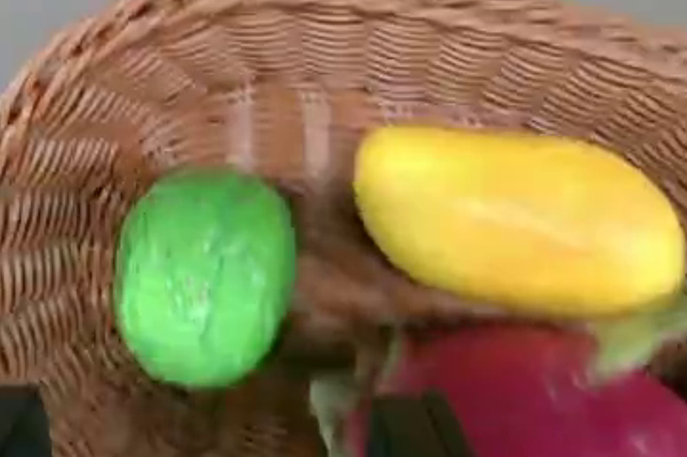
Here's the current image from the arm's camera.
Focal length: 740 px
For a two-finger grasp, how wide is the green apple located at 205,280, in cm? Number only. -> 6.0
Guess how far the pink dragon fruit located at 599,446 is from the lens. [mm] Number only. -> 207
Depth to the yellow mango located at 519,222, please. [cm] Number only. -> 24.8
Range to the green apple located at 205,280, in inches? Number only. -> 9.4
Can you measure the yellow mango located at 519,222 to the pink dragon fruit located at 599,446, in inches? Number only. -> 2.9
